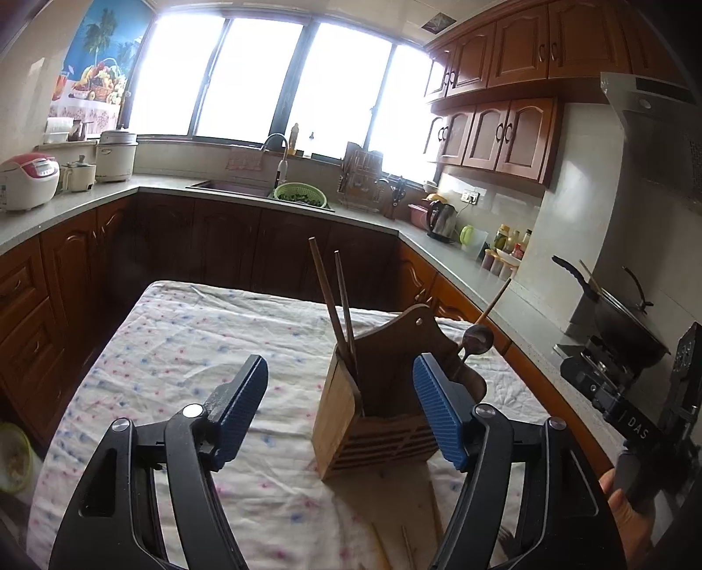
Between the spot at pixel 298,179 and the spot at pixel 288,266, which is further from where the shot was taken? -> the spot at pixel 298,179
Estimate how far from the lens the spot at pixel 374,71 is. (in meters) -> 1.59 m
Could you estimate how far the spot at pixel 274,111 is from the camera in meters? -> 1.65 m
